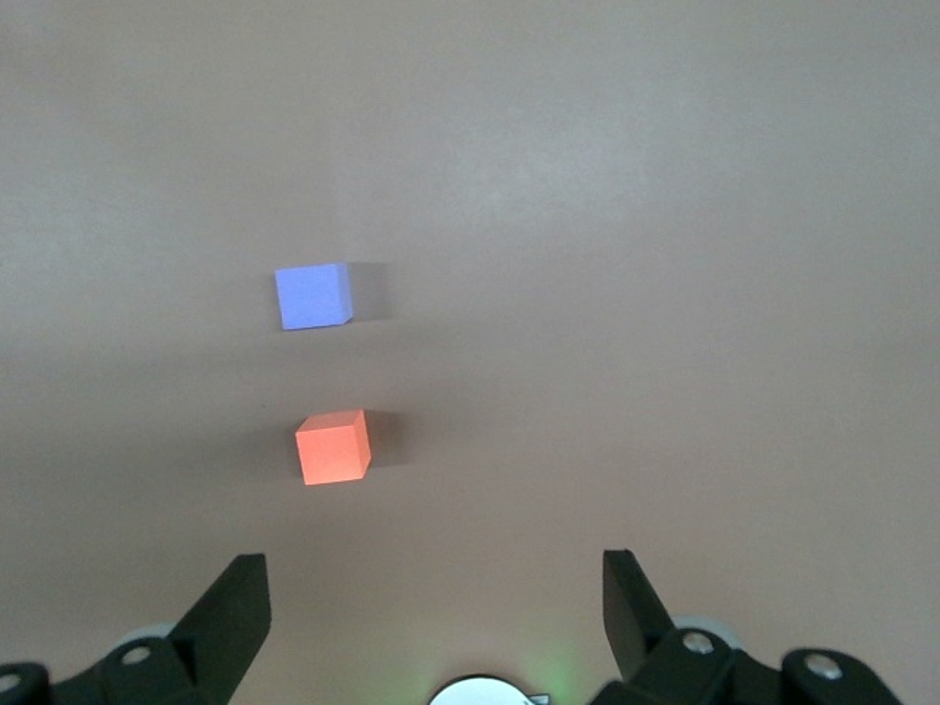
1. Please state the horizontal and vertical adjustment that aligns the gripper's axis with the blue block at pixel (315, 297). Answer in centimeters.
To line the gripper up with the blue block at pixel (315, 297) in its own frame, it should move 14.1 centimeters to the left and 7.0 centimeters up.
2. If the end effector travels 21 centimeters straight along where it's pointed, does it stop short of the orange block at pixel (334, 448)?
Yes
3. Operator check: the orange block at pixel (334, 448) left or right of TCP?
Left for the orange block at pixel (334, 448).
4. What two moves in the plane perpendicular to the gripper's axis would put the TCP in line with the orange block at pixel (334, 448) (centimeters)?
Move the gripper 13.0 centimeters to the left and 8.7 centimeters down.
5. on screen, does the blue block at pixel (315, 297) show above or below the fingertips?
In the 2D image, the blue block at pixel (315, 297) is above the fingertips.
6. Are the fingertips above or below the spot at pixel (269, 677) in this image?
In the image, the fingertips are above the spot at pixel (269, 677).
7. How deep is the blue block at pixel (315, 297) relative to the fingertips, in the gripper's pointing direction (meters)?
Roughly 0.405 meters.
